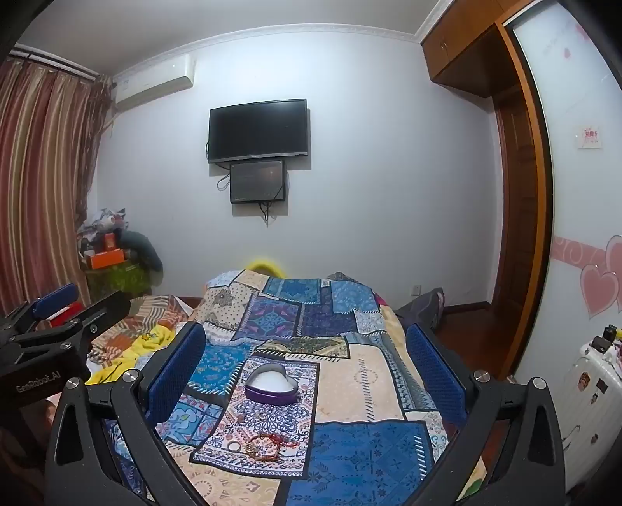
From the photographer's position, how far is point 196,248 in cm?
175.2

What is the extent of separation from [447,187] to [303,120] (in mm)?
1205

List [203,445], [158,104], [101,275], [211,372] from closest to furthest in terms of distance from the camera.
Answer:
[203,445]
[211,372]
[101,275]
[158,104]

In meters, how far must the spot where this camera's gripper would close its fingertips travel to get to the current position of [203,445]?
0.335

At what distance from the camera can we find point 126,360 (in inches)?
20.73

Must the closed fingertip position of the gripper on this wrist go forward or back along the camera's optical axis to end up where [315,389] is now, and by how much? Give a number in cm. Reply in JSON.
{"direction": "forward", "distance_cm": 30.7}

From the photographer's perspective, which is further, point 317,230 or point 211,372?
point 317,230

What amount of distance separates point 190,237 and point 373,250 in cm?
140.5

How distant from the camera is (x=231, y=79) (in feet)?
4.746

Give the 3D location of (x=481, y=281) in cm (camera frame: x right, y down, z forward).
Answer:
(163.0, 22.3, 175.4)

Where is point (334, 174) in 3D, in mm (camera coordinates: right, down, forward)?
(220, -577, 1605)

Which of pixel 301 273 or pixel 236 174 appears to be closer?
pixel 236 174

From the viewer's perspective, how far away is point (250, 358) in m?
0.520

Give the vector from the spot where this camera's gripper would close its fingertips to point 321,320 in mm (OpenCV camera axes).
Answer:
(67, 195, 729)

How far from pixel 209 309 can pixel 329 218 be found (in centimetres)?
109.1

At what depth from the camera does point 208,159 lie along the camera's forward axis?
1.535 meters

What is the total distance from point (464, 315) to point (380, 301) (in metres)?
1.401

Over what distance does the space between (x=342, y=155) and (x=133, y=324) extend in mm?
1675

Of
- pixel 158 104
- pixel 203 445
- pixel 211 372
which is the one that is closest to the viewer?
pixel 203 445

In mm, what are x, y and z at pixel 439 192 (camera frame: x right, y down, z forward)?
(1051, -502, 1597)

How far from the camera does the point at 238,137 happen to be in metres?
1.494

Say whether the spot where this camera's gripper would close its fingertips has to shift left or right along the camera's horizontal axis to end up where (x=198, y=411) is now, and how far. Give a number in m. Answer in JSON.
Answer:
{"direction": "left", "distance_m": 0.193}

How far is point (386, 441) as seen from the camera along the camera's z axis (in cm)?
27.5

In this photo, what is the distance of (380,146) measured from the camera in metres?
1.543

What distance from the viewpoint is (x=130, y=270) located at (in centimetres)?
148.3

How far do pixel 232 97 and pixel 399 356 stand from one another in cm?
191.4

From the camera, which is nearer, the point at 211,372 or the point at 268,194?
the point at 211,372
